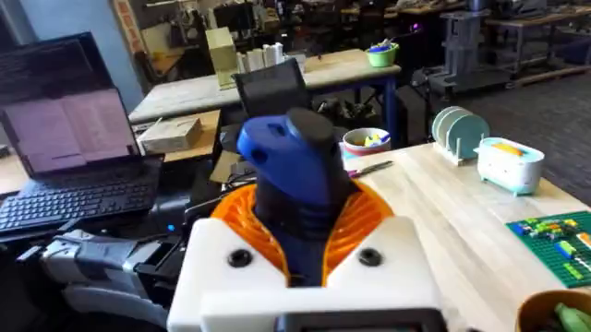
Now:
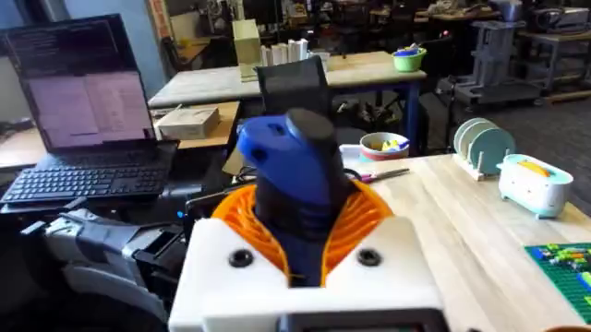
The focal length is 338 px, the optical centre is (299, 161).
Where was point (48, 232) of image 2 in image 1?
[45, 256]
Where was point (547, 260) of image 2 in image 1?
[527, 234]
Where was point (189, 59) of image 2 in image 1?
[165, 71]
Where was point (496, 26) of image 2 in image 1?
[463, 16]
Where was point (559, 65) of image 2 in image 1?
[525, 48]
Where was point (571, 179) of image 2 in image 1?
[542, 156]
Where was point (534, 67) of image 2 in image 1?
[502, 53]
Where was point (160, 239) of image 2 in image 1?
[159, 250]
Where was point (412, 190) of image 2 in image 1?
[397, 180]
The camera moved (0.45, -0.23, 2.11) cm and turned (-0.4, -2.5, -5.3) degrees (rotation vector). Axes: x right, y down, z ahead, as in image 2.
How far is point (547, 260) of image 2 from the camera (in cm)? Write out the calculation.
Match in image 1: (527, 234)
Lens distortion: small
Corrected for the turn = (527, 234) rotated by (0.4, 2.5, 5.3) degrees = (541, 256)
Shift in x = 541 - 547 = -6 px, too small to triangulate
Depth by eye: about 61.7 cm
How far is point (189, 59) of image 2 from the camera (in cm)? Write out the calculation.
Match in image 1: (165, 71)
Lens distortion: small
Corrected for the turn = (165, 71) rotated by (0.4, 2.5, 5.3) degrees = (190, 59)
Shift in x = 190 - 189 = 1 px, too small to triangulate
Depth by eye: about 386.0 cm
